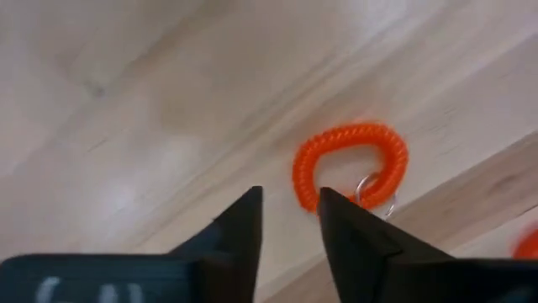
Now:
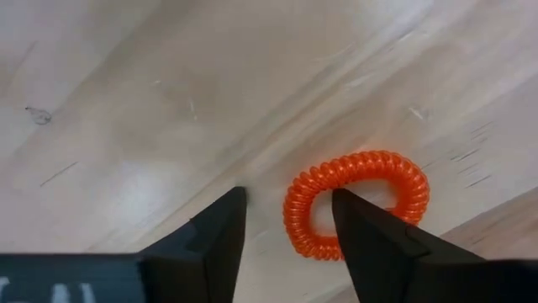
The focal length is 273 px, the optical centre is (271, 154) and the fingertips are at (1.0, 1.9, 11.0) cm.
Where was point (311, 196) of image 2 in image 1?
[315, 159]
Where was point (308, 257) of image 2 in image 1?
[311, 212]
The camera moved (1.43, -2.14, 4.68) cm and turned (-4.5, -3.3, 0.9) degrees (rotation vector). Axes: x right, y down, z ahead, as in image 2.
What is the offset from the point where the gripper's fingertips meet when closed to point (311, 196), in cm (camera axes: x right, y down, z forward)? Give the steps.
Same point in image 1: (315, 159)
Lens distortion: small
Without the rotation = (315, 159) rotated by (4.5, 3.3, -0.9) degrees = (331, 137)
Shift in y = 137 - 196 = -59 px
Pixels from centre = 137 - 154 = -17 px
Depth = (focal length × move down - pixels from centre × move ahead) / shift = (273 × (-2.14) - (-17) × 4.68) / (-59) = (-584.22 - (-79.56)) / (-59) = -504.66 / (-59) = 8.6 cm
Right of the camera = (x - centre x) × depth / focal length = (311 - 271) × 8.6 / 273 = 1.3 cm
Down from the camera = (y - centre y) × depth / focal length = (196 - 154) × 8.6 / 273 = 1.3 cm
From the fingertips = (right, down, depth) - fingertips = (1.3, 1.3, 8.6) - (1.0, 1.9, 11.0) = (0.3, -0.6, -2.4) cm
Would the fingertips close on that exact spot? maybe
